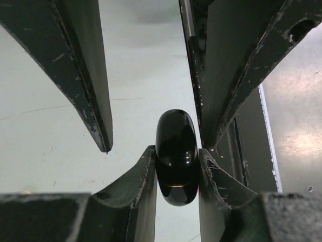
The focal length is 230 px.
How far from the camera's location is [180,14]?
1.459 ft

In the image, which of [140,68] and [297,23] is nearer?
[297,23]

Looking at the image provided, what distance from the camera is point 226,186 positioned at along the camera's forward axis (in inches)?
3.33

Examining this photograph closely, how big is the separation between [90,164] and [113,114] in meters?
0.087

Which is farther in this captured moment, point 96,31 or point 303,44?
point 303,44

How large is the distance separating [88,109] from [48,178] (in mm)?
325

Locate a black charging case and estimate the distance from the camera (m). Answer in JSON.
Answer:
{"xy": [175, 135], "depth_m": 0.124}

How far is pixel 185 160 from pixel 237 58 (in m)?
0.057

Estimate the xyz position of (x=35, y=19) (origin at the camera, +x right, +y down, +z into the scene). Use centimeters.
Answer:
(-3.2, -2.7, 6.4)

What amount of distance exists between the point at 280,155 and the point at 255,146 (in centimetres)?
5.3

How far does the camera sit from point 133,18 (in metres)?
0.433

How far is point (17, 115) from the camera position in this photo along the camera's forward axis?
15.14 inches

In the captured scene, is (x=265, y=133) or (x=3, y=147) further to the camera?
(x=265, y=133)

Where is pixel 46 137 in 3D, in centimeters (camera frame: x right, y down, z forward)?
(-17.8, 2.7, 38.4)

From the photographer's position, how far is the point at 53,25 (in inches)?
2.59

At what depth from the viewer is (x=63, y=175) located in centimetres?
37.7

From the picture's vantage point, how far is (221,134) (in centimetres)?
11.8

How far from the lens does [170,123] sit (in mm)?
131
